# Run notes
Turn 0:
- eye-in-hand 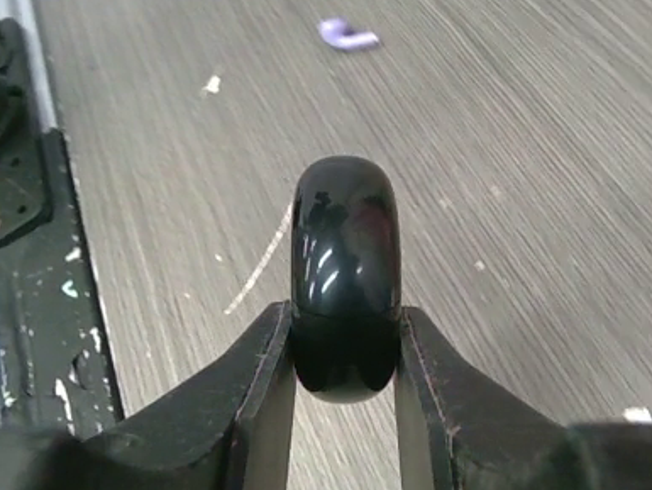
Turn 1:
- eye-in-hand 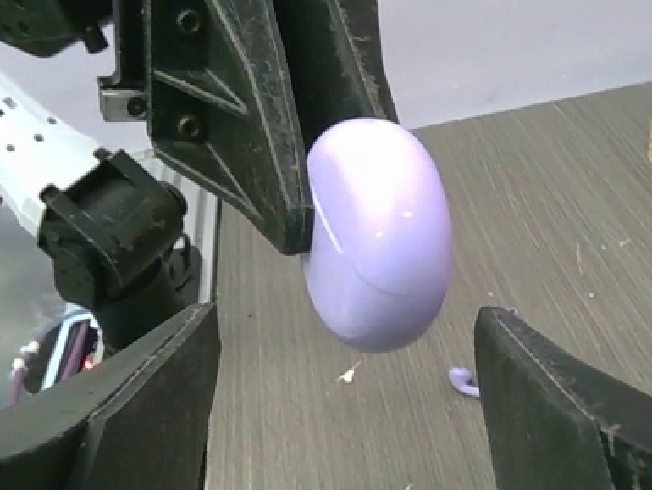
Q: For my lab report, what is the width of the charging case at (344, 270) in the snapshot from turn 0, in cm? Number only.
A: 2.0
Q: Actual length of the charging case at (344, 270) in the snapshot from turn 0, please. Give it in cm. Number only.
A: 4.8
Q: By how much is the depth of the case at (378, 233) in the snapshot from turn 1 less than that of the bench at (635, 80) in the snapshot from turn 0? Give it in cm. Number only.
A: 15.8
